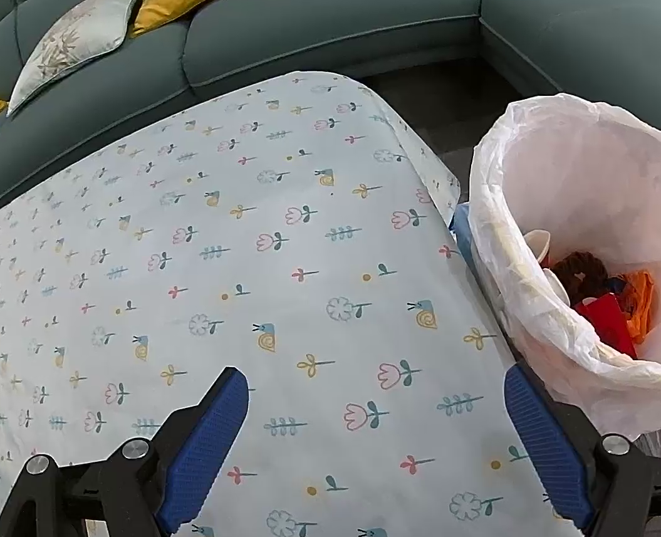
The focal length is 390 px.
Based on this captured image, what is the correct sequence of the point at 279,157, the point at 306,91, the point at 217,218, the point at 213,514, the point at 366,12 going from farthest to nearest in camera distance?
the point at 366,12
the point at 306,91
the point at 279,157
the point at 217,218
the point at 213,514

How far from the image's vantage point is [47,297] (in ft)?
0.979

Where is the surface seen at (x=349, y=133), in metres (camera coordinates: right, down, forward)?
(0.015, -0.117, 0.322)

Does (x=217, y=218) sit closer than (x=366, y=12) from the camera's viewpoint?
Yes

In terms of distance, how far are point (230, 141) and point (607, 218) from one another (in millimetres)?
400

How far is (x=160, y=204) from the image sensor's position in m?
0.324

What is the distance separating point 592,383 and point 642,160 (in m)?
0.243

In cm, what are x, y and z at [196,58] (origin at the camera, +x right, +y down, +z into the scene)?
(-29.5, -43.8, 69.7)

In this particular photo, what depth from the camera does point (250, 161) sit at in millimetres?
328

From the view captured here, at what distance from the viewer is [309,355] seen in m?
0.224

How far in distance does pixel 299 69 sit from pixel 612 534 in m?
0.866

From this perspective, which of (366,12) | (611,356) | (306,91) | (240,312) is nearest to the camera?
(611,356)

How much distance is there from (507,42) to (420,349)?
73.1 cm

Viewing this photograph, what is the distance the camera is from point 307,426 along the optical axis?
0.202 meters

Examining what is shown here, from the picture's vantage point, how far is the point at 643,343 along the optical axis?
0.289 meters

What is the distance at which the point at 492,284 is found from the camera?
214mm

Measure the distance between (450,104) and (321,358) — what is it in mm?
985

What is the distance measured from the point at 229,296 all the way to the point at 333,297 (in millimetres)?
73

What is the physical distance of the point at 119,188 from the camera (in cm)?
35.6

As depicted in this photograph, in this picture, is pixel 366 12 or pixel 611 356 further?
pixel 366 12

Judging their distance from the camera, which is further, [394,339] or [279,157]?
[279,157]

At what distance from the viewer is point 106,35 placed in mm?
717

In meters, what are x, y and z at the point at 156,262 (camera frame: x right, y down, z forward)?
(-0.141, -0.005, 0.289)
